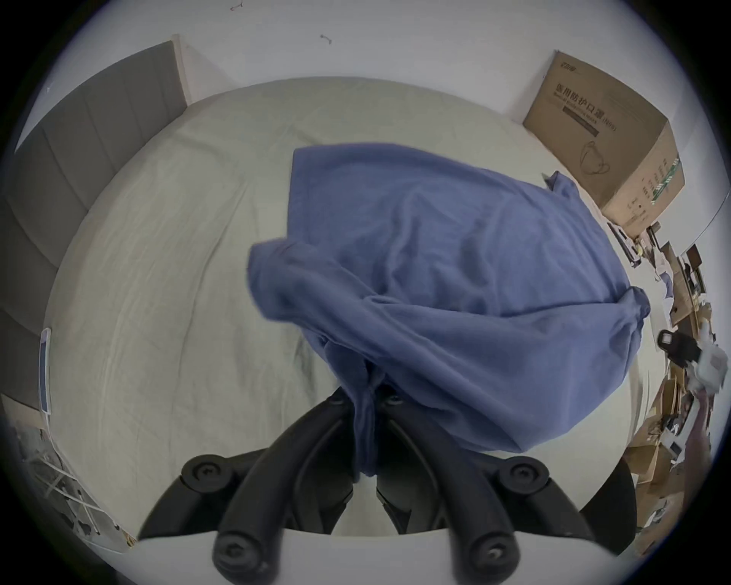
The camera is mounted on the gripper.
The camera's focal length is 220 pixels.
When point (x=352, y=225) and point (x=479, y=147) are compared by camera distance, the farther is point (x=479, y=147).
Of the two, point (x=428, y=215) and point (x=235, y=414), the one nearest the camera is point (x=235, y=414).
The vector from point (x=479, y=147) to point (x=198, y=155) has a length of fifty-two centimetres.
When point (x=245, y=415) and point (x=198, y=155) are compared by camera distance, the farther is point (x=198, y=155).
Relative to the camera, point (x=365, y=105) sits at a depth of thirty-five centimetres.
